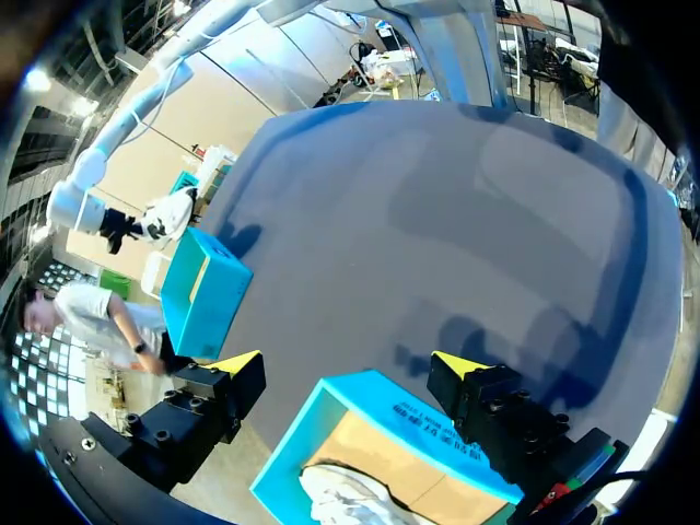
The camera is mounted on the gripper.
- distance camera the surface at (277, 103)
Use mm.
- 1859 millimetres
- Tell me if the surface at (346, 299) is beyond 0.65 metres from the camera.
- no
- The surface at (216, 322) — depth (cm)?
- 54.4 centimetres
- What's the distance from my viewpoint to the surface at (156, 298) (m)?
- 1.743 metres
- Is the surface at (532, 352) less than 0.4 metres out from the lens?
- yes
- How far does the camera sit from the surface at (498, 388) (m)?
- 0.061 metres
